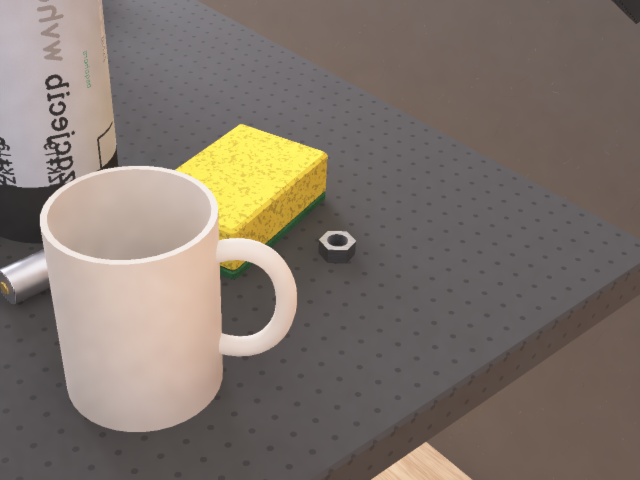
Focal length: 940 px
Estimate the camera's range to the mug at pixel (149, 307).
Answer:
Approximately 401mm.
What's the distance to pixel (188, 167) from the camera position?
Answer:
Its depth is about 572mm.
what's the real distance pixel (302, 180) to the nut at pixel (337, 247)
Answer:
Roughly 50mm.
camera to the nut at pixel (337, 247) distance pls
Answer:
Somewhere near 553mm.
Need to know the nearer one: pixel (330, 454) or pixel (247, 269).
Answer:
Closer: pixel (330, 454)
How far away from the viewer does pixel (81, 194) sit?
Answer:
It's about 439mm away.
